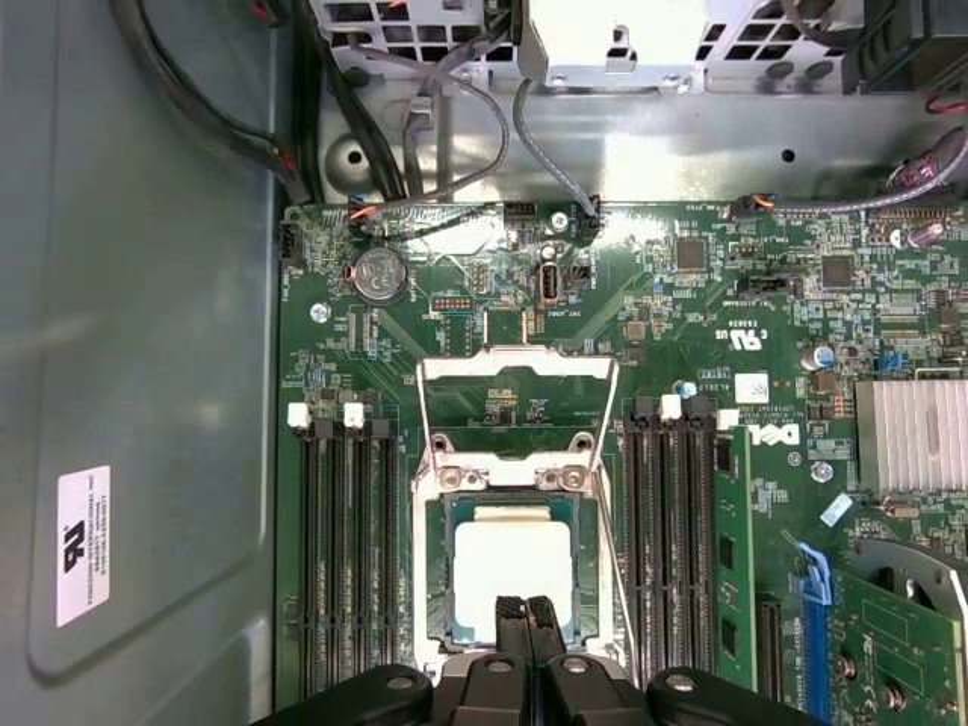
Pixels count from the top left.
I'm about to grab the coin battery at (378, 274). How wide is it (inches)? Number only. 0.9
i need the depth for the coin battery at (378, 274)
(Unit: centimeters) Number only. 23.1
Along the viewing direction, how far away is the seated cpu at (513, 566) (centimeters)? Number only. 21.9
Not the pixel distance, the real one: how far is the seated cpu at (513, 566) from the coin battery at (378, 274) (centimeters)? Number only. 12.1
